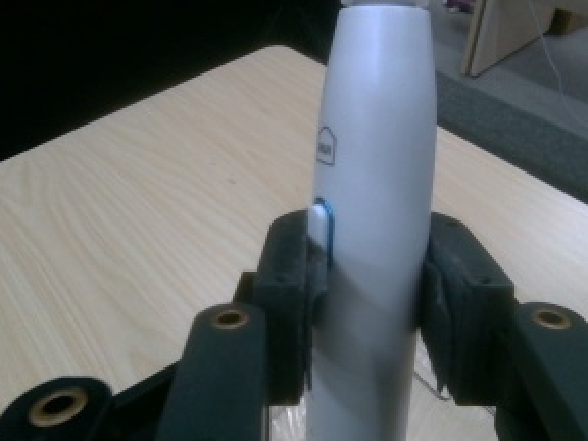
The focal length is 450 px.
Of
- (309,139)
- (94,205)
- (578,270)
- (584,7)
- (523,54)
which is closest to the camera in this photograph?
(578,270)

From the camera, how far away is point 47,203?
413 mm

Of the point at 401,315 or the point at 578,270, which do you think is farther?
the point at 578,270

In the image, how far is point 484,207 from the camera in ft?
1.240

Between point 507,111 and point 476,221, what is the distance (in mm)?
1512

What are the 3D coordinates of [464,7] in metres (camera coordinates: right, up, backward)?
(0.837, 1.046, -2.104)

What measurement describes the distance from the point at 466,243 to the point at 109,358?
28.6cm

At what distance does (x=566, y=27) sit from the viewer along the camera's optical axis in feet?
6.530

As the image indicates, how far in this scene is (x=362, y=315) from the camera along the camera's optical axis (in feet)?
0.284

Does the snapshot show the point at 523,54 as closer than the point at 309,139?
No

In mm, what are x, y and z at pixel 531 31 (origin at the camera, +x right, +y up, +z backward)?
(1079, 857, -1926)

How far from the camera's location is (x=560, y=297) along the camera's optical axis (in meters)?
0.314

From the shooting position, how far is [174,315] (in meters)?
0.325

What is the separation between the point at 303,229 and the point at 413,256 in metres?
0.023

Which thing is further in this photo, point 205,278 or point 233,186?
point 233,186

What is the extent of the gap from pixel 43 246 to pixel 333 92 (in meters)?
0.367

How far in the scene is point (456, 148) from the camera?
43.4 cm

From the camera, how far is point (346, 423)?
3.71 inches

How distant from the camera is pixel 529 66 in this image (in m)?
1.852

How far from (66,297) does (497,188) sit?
368 mm

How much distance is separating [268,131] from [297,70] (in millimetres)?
126

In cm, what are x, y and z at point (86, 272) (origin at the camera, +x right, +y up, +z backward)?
(-16.1, -4.1, -35.6)

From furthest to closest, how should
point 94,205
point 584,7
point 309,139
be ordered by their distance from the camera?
point 584,7 > point 309,139 > point 94,205
